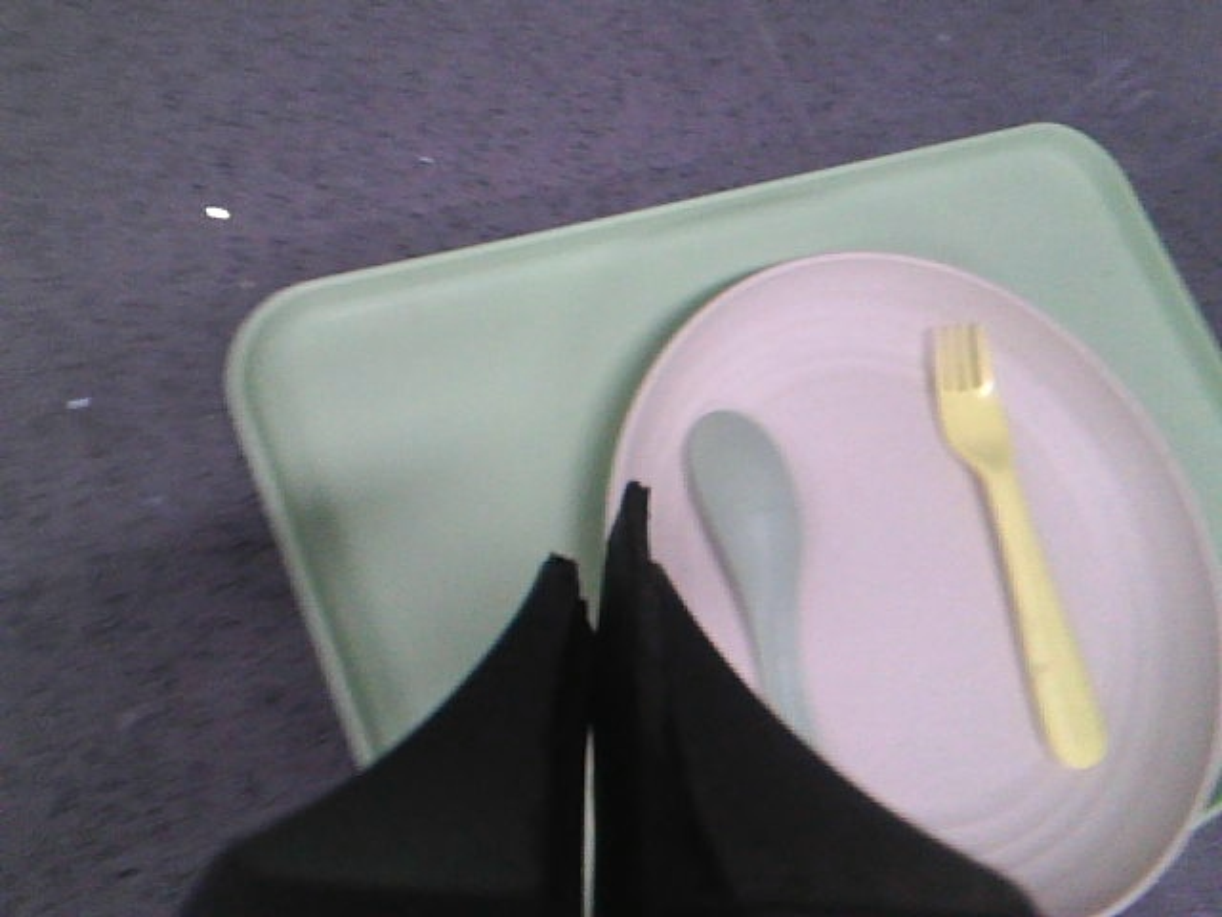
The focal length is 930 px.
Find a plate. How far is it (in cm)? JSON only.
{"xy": [812, 348], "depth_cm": 33.7}
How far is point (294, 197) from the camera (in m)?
0.308
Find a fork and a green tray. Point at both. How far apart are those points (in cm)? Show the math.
Fork: at (974, 425), depth ≈ 35.2 cm
Green tray: at (430, 405), depth ≈ 29.7 cm
Offset across the image ≈ 19.4 cm
Depth offset = 35.2 - 29.7 = 5.5 cm
Distance = √(offset across the image² + depth offset²) = √(19.4² + 5.5²) = 20.2 cm
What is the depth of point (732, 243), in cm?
34.8
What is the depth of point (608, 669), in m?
0.110
